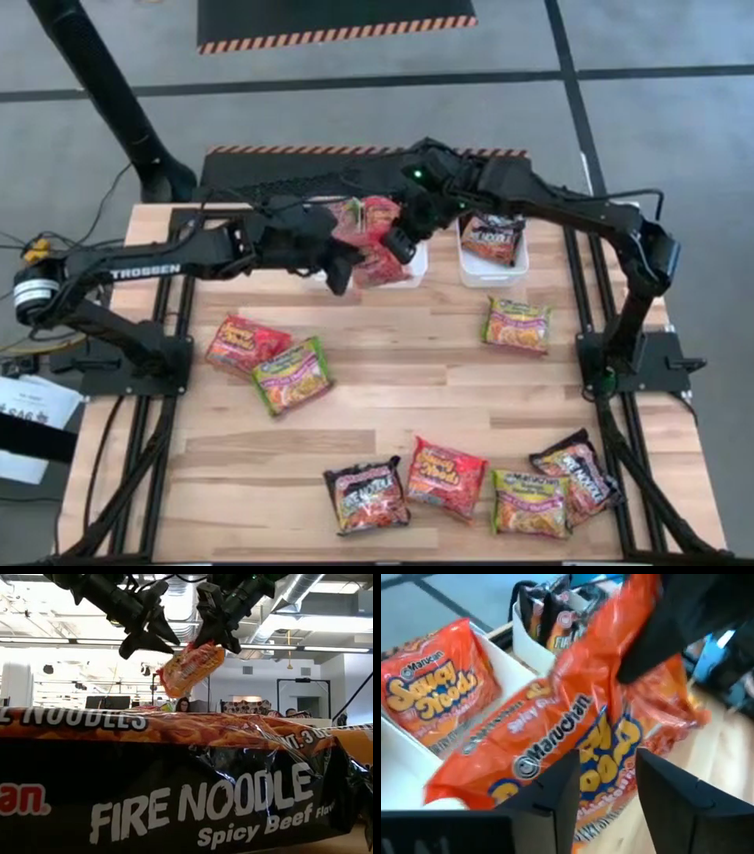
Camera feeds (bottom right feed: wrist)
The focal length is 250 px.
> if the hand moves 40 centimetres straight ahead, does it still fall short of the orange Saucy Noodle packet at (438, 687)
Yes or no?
no
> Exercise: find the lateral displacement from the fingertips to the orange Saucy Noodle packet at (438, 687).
Just about 6.4 inches to the left.
